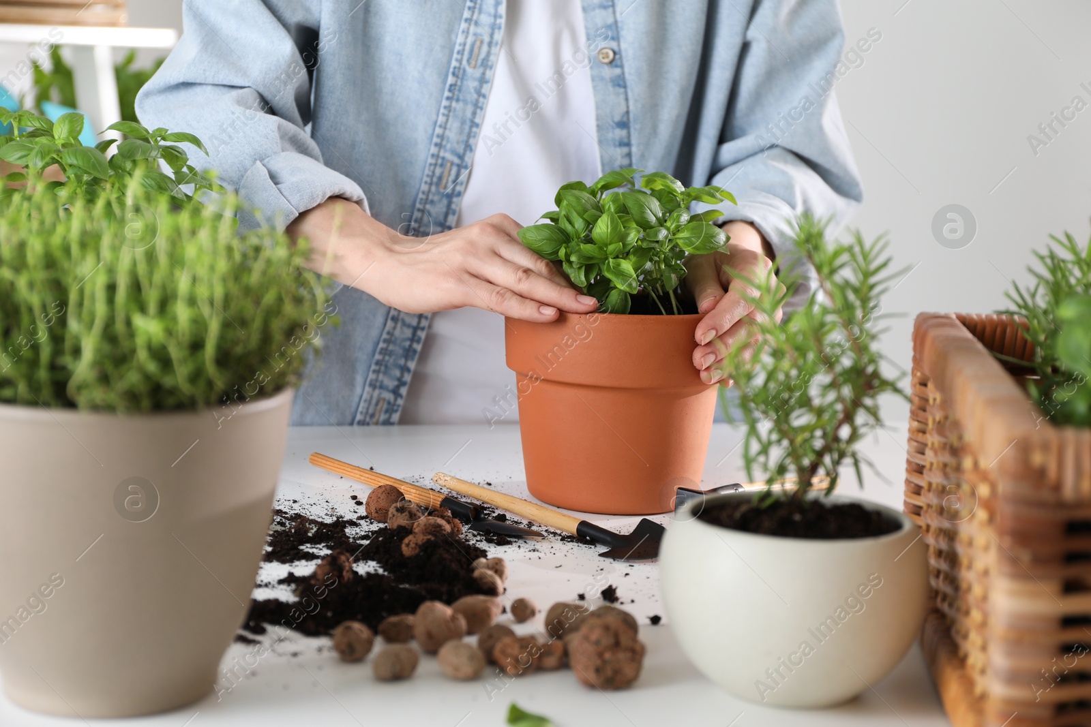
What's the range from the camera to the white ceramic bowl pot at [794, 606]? 548 millimeters
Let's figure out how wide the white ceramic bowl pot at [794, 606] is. 116 millimeters
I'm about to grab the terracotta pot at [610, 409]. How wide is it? 146 millimeters
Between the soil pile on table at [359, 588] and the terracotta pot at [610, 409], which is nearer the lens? The soil pile on table
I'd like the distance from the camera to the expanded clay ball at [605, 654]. 589 millimeters
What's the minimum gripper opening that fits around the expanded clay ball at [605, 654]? 37 millimeters
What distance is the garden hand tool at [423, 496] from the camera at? 839 millimeters
